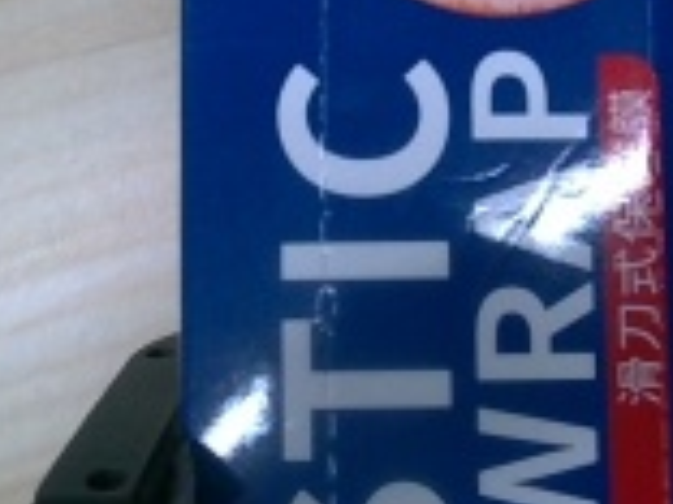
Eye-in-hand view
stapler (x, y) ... no stapler visible
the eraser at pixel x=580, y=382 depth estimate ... not in frame
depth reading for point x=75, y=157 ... 13.7 cm
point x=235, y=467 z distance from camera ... 8.1 cm
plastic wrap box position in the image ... x=463, y=355
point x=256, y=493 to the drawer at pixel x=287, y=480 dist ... drawer not found
